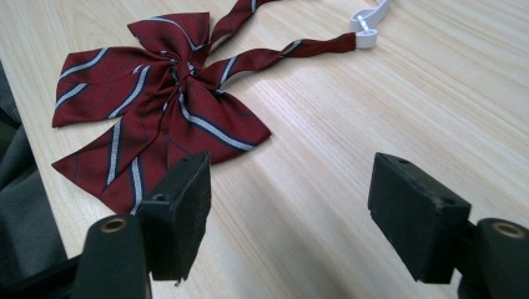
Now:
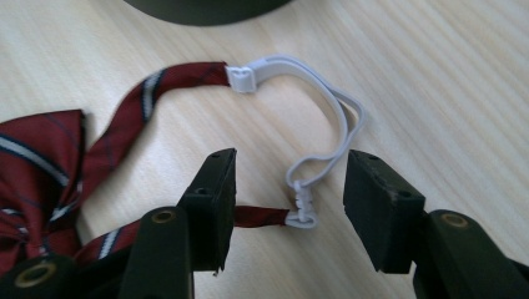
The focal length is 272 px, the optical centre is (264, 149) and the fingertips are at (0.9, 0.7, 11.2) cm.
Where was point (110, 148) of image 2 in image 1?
[231, 20]
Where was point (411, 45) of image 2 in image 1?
out of view
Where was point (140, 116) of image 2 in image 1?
[249, 7]
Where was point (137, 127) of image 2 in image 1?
[247, 15]
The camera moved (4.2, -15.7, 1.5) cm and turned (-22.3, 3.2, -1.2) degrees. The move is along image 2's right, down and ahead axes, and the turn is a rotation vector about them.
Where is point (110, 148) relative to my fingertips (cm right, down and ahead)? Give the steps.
In image 1: (231, 20)
Lens distortion: small
Without the rotation = (231, 20) rotated by (22.3, -3.2, 1.2) degrees = (206, -154)
Disparity in y = -154 − 148 = -302 px
Pixels from centre = -154 − 149 = -303 px
Depth = (focal length × move down − pixels from centre × move ahead) / disparity = (272 × (-15.7) − (-303) × 1.5) / (-302) = (-4270.4 − (-454.5)) / (-302) = -3815.9 / (-302) = 12.6 cm
Right of the camera = (x − centre x) × depth / focal length = (110 − 264) × 12.6 / 272 = -7.1 cm
Down from the camera = (y − centre y) × depth / focal length = (148 − 149) × 12.6 / 272 = 0.0 cm
Offset = (right, down, depth) − fingertips = (-7.1, 0.0, 12.6) − (0.9, 0.7, 11.2) = (-8.0, -0.7, 1.4) cm
Between the fingers? no
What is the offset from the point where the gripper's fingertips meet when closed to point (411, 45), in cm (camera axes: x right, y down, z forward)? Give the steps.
In image 1: out of view, so can't triangulate
Estimated depth ≈ 13.0 cm
Right of the camera = (x − centre x) × depth / focal length = (411 − 264) × 13.0 / 272 = 7.0 cm
Down from the camera = (y − centre y) × depth / focal length = (45 − 149) × 13.0 / 272 = -5.0 cm
Offset = (right, down, depth) − fingertips = (7.0, -5.0, 13.0) − (0.9, 0.7, 11.2) = (6.1, -5.7, 1.8) cm
Between the fingers? no
